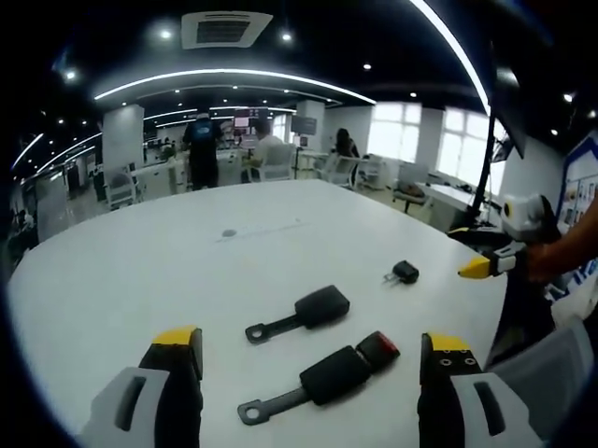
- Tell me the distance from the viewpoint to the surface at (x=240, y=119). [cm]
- Looks like 299.8 cm.
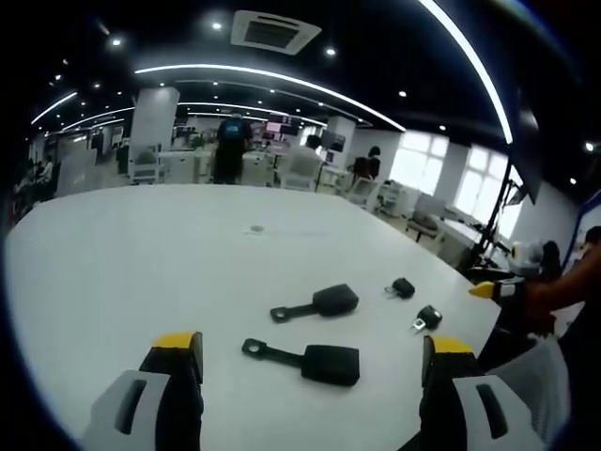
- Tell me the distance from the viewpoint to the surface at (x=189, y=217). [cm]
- Looks like 55.1 cm.
